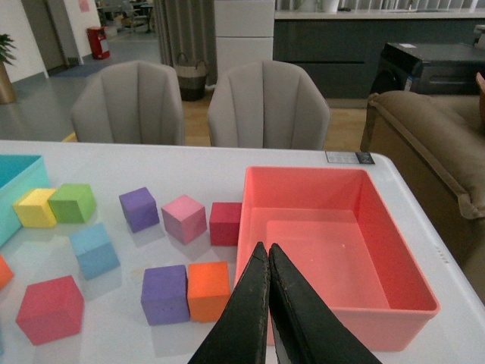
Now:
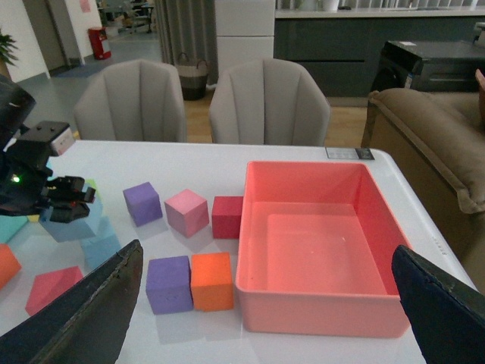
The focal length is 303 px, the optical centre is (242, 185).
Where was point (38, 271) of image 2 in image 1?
[31, 280]
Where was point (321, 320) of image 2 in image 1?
hidden
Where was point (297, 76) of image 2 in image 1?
[296, 79]
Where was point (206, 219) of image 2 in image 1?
[204, 226]
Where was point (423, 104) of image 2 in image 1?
[424, 107]
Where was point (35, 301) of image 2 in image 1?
[27, 313]
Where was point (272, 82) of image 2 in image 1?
[271, 84]
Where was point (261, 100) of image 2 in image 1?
[261, 102]
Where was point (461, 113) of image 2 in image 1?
[461, 116]
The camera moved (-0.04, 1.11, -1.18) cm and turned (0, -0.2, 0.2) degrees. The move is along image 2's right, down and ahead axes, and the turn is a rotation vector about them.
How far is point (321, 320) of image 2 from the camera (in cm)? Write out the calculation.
In image 1: hidden, so can't triangulate
Depth by eye ≈ 39.1 cm
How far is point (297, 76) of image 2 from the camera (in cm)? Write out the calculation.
In image 1: (296, 79)
Lens distortion: small
With the camera's turn undone = (296, 79) rotated by (0, 0.2, -0.2) degrees = (297, 79)
Parallax in y = 79 - 76 = 3 px, too small to triangulate
Depth by eye ≈ 116.9 cm
